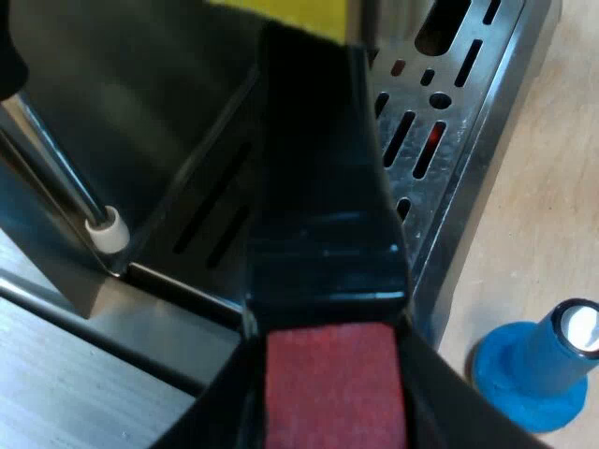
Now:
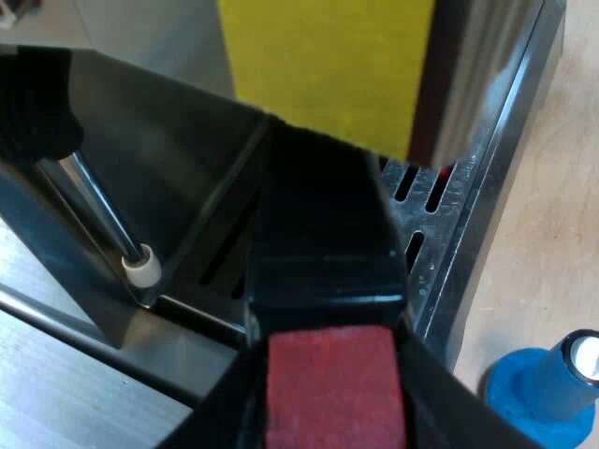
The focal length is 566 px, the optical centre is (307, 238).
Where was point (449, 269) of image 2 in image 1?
[436, 237]
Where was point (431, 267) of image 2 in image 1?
[418, 236]
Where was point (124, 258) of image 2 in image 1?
[87, 221]
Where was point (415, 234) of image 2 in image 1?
[401, 201]
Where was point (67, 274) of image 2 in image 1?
[25, 236]
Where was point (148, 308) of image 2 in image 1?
[117, 276]
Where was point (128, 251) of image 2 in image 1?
[91, 212]
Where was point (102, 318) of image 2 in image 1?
[68, 287]
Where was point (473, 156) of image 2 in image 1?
[464, 121]
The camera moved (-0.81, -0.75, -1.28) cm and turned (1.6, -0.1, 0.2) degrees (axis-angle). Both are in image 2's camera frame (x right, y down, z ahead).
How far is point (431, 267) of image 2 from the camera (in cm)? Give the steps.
In image 1: (418, 236)
Lens distortion: small
Without the rotation = (418, 236) rotated by (-1.6, 0.1, -0.2) degrees = (419, 251)
Disparity in y = 251 - 267 = -16 px
Pixels from centre = 251 - 238 = 13 px
Depth = (focal length · move down - pixels from centre · move ahead) / disparity = (566 · (-0.75) - 13 · (-1.28)) / (-16) = (-424.5 - (-16.64)) / (-16) = -407.86 / (-16) = 25.5 cm
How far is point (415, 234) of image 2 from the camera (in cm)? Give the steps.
In image 1: (401, 201)
Lens distortion: small
Without the rotation = (401, 201) rotated by (-1.6, 0.1, -0.2) degrees = (402, 217)
Disparity in y = 217 - 234 = -17 px
Pixels from centre = 217 - 238 = -21 px
Depth = (focal length · move down - pixels from centre · move ahead) / disparity = (566 · (-0.75) - (-21) · (-1.28)) / (-17) = (-424.5 - 26.88) / (-17) = -451.38 / (-17) = 26.6 cm
